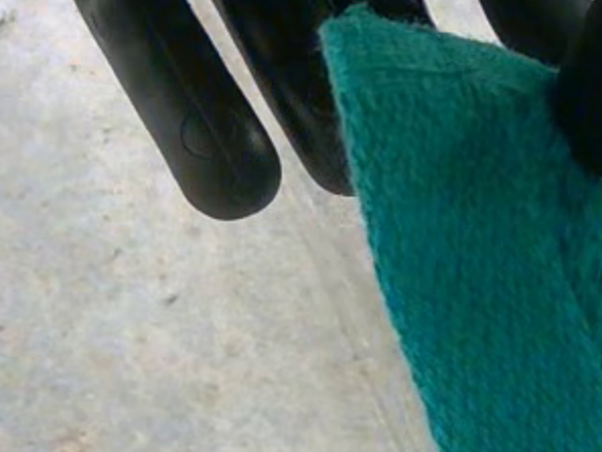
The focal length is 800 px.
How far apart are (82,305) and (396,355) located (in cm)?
26.9

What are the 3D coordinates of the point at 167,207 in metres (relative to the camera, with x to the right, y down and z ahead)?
(-0.113, -0.016, 0.723)

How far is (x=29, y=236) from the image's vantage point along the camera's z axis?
2.319ft

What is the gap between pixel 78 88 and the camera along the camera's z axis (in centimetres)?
73.7

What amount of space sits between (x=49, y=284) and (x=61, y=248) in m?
0.031

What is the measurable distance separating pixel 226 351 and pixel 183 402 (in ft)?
0.173

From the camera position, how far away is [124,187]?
2.372ft

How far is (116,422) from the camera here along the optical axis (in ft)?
2.238

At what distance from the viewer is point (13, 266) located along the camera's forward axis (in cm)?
70.0

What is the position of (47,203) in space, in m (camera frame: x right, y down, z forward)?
(-0.209, -0.020, 0.714)

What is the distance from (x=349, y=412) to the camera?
702mm

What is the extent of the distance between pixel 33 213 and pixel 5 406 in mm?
156

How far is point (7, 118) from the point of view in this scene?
72.6 cm

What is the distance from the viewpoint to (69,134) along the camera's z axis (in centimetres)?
72.8

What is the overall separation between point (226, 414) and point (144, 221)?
17.9 cm

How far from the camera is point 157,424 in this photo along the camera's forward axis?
2.246 feet

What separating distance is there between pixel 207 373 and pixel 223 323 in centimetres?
4.4

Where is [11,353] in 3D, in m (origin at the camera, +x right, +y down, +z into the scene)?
(-0.227, 0.101, 0.685)
